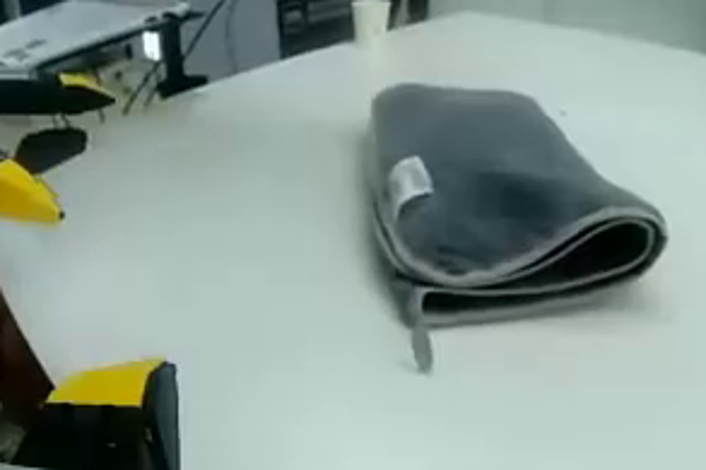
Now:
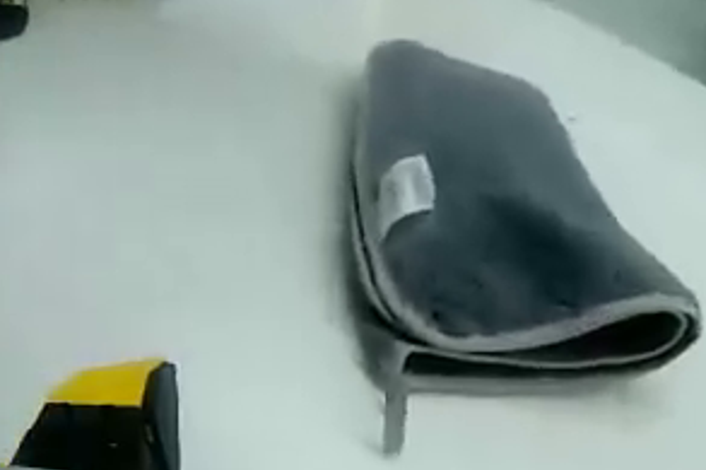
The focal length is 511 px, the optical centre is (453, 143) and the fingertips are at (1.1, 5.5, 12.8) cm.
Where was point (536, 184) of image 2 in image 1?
[515, 155]
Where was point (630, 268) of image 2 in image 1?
[594, 196]
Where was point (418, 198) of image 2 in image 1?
[416, 186]
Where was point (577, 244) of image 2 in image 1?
[551, 189]
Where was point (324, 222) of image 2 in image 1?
[354, 229]
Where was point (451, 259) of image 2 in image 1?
[449, 221]
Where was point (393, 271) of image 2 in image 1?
[406, 239]
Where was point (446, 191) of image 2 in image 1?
[440, 176]
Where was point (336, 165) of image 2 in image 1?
[358, 188]
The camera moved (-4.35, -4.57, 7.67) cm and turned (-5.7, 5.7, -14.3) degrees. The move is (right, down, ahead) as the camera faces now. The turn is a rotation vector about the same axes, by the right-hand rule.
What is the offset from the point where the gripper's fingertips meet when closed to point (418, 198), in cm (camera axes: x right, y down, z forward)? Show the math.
Same point in image 1: (416, 186)
Lens distortion: small
Without the rotation = (416, 186) rotated by (5.7, -5.7, 14.3) degrees = (362, 119)
Shift in y = 119 - 198 = -79 px
Pixels from centre = 119 - 143 = -24 px
Depth = (focal length * move down - pixels from centre * move ahead) / shift = (511 * (-4.57) - (-24) * 7.67) / (-79) = (-2335.27 - (-184.08)) / (-79) = -2151.19 / (-79) = 27.2 cm
Right of the camera = (x - centre x) * depth / focal length = (418 - 453) * 27.2 / 511 = -1.9 cm
Down from the camera = (y - centre y) * depth / focal length = (198 - 143) * 27.2 / 511 = 2.9 cm
Offset = (right, down, depth) - fingertips = (-1.9, 2.9, 27.2) - (1.1, 5.5, 12.8) = (-3.0, -2.6, 14.4) cm
Would the fingertips close on that exact spot? no
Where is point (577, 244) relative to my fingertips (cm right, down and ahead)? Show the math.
Same point in image 1: (551, 189)
Lens distortion: small
Without the rotation = (551, 189) rotated by (5.7, -5.7, 14.3) degrees = (491, 154)
Shift in y = 154 - 244 = -90 px
Pixels from centre = 154 - 143 = 11 px
Depth = (focal length * move down - pixels from centre * move ahead) / shift = (511 * (-4.57) - 11 * 7.67) / (-90) = (-2335.27 - 84.37) / (-90) = -2419.64 / (-90) = 26.9 cm
Right of the camera ~ 6.8 cm
Down from the camera ~ 5.5 cm
Offset = (right, down, depth) - fingertips = (6.8, 5.5, 26.9) - (1.1, 5.5, 12.8) = (5.7, 0.0, 14.1) cm
Would the fingertips close on that exact spot? no
